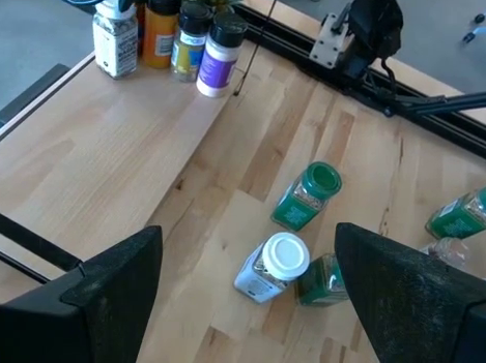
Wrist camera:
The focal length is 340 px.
Q1. Shift the hand to face the purple label: how much over and up or down? A rough figure will do.
A1. 9 mm left and 38 mm up

Q2. From the tips of the fingers, how far forward along the approach axis is the dark-lidded jar at <314, 187>? A rough figure will do.
A2. roughly 255 mm

Q3. What's the sideways correction so the jaws line up with the dark-lidded jar at <314, 187>? A rough figure will do.
A3. 101 mm right

